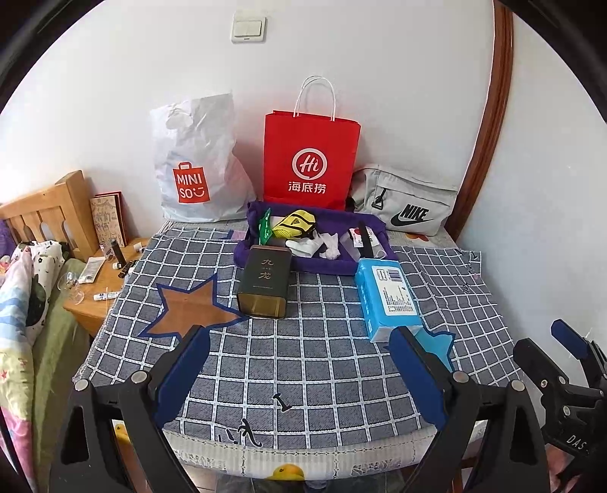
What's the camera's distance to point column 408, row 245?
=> Around 60.8 centimetres.
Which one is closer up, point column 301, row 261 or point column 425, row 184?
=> Point column 301, row 261.
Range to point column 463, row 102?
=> Around 48.7 centimetres.
